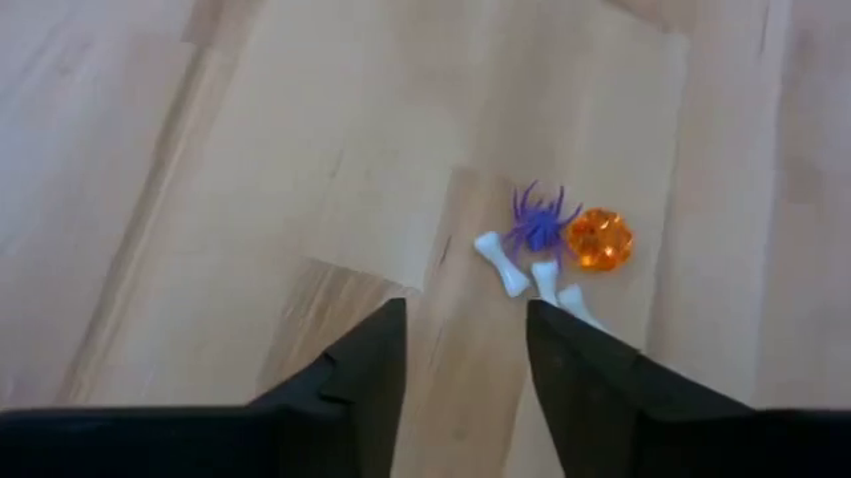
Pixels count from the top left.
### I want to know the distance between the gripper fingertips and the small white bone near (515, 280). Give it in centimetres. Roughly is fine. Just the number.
5

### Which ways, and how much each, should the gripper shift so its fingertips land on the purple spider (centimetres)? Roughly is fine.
3 right, then 0 up, then 6 forward

